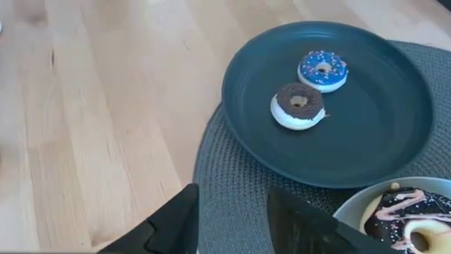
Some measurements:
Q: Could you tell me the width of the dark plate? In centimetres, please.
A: 19.3
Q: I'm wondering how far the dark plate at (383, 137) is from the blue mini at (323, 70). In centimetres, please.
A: 9.0
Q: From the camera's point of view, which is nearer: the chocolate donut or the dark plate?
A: chocolate donut
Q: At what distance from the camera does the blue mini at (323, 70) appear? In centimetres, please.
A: 29.0
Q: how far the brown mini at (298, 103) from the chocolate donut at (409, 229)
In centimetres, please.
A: 14.0
